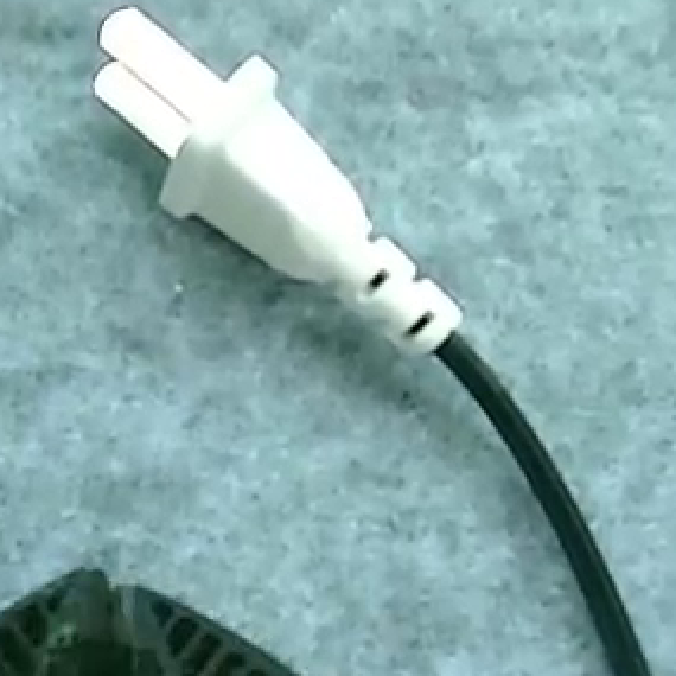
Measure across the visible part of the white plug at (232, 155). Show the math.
Actual span ~ 4.3 cm
Edge pixels: (119, 10), (346, 302)
Span in the image = sqrt((346 - 119)**2 + (302 - 10)**2) = 370 px
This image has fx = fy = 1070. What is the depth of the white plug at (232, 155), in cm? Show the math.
Depth = focal length * actual span / span in the image = 1070 * 4.3 / 370 = 12.4 cm
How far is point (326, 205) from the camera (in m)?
0.123
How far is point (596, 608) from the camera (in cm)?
13.3
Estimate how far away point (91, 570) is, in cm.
11.8
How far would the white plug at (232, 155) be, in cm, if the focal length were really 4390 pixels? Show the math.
Depth = focal length * actual span / span in the image = 4390 * 4.3 / 370 = 51.0 cm
